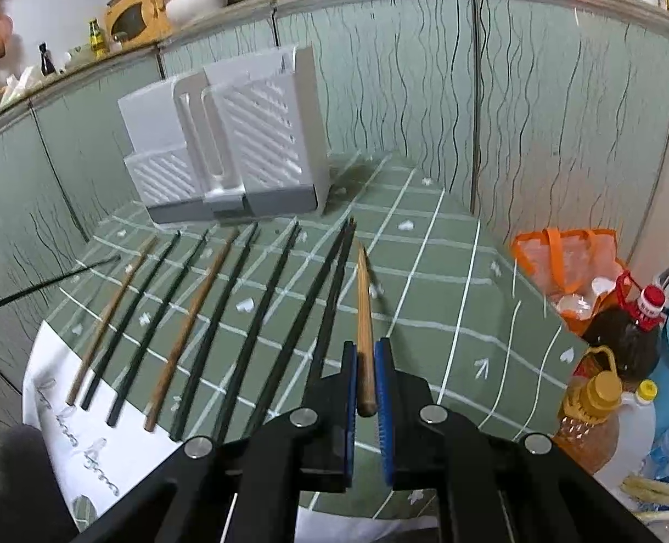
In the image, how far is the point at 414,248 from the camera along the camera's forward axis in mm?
307

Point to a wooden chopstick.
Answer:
[363,314]

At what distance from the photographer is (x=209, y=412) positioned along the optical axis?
209 millimetres

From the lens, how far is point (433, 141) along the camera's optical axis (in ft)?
2.205

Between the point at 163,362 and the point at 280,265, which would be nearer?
the point at 163,362

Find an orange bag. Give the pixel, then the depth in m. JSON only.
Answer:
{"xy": [562, 260], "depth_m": 0.521}

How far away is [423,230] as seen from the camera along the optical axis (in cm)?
32.5

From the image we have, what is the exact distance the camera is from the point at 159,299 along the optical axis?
11.94 inches

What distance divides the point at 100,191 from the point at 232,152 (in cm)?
70.7

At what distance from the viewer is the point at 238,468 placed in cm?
6.9

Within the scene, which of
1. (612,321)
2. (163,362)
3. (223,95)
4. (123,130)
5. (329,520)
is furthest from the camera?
(123,130)

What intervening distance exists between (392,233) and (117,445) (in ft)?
1.019

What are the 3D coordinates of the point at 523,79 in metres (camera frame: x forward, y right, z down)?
(0.486, 0.347, -0.364)

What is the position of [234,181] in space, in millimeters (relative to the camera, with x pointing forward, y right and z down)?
(357, -112, -99)

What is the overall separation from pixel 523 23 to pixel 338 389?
0.667 metres

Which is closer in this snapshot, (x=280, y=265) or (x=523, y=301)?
(x=523, y=301)

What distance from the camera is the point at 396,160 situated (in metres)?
0.458

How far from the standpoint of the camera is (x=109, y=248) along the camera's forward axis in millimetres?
404

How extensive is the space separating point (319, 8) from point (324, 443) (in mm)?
779
